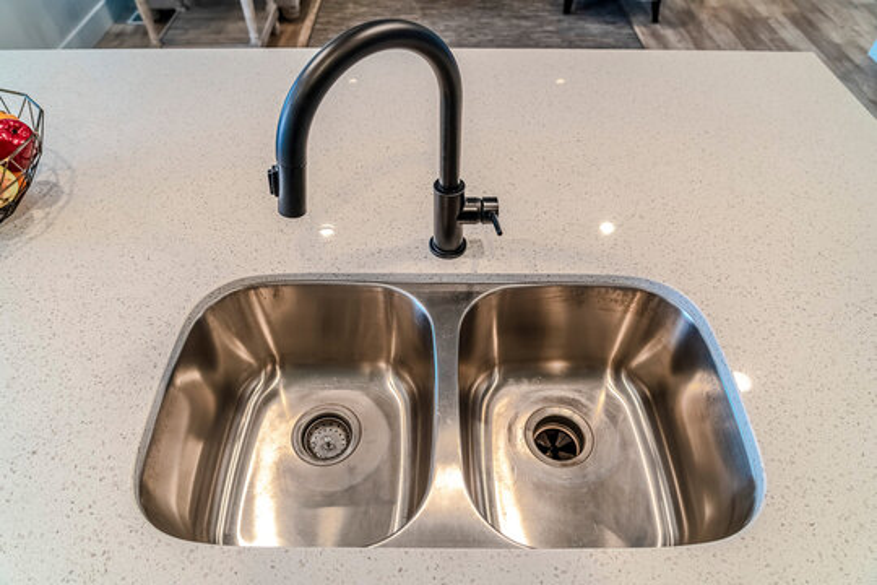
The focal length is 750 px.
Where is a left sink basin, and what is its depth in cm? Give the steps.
Position in the image: (294, 420)
Edge pixels: (142, 507), (431, 338)
Size in the image = √((431 − 142)² + (507 − 338)²) = 335 px
True size ≈ 47.4 cm
Distance = focal length × true size / size in the image = 750 × 47.4 / 335 = 106.1 cm
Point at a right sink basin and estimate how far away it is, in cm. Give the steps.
Position in the image: (598, 421)
Edge pixels: (462, 340), (754, 512)
Size in the image = √((754 − 462)² + (512 − 340)²) = 339 px
True size ≈ 48.0 cm
Distance = focal length × true size / size in the image = 750 × 48.0 / 339 = 106.2 cm
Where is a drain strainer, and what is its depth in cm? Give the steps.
Position in the image: (325, 434)
Edge pixels: (293, 447), (358, 421)
Size in the image = √((358 − 293)² + (447 − 421)²) = 70 px
True size ≈ 10.2 cm
Distance = focal length × true size / size in the image = 750 × 10.2 / 70 = 109.3 cm
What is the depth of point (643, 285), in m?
1.033
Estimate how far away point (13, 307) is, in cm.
98.0
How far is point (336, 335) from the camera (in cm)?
111.9
